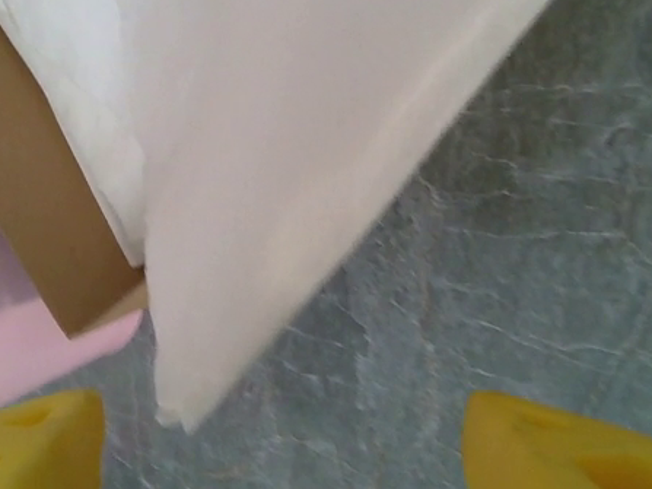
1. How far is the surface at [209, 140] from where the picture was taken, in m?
Looks like 0.122 metres.
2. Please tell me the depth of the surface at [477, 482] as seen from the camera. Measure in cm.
Roughly 9.2 centimetres from the viewpoint.
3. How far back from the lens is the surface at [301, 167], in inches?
3.9 inches.
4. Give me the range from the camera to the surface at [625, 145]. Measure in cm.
Roughly 13.4 centimetres.
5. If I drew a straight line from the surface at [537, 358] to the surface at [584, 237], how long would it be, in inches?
roughly 1.4 inches
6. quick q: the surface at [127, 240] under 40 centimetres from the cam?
Yes.
